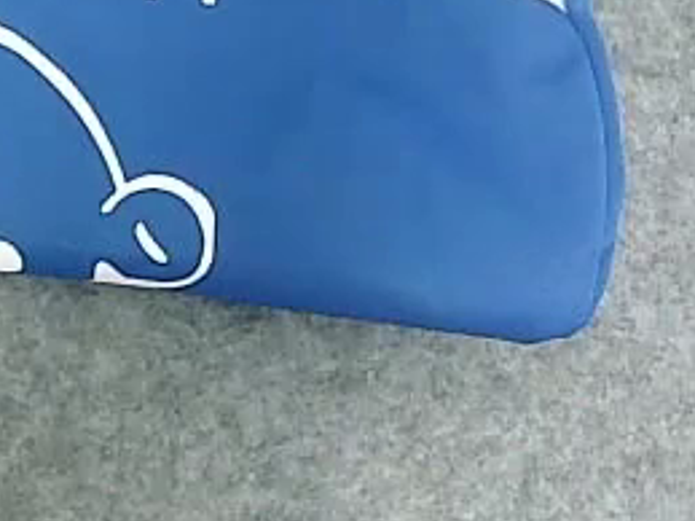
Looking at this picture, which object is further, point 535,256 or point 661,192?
point 661,192

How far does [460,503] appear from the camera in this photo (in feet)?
0.99

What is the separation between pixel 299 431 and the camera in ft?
0.96

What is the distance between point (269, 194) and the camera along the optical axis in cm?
27.2

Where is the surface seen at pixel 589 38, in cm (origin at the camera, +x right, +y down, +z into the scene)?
(5.6, -5.1, 29.9)

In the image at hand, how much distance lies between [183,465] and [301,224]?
0.06 meters

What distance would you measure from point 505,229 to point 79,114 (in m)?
0.10

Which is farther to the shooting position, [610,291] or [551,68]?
[610,291]

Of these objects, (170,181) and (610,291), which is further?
(610,291)

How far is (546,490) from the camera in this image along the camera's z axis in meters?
0.31

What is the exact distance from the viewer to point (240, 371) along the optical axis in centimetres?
28.9

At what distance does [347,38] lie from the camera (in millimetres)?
285

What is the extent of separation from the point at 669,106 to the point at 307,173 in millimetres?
115

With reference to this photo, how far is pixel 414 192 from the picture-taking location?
28.0cm

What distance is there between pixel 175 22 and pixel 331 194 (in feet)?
0.17

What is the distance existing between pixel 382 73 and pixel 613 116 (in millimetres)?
55

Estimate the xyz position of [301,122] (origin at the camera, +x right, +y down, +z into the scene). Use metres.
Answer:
(-0.010, -0.031, 0.278)

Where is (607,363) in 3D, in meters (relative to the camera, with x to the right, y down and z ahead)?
(0.067, 0.027, 0.323)

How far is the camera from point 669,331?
12.99 inches

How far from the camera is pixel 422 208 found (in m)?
0.28

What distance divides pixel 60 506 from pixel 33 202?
0.07 m
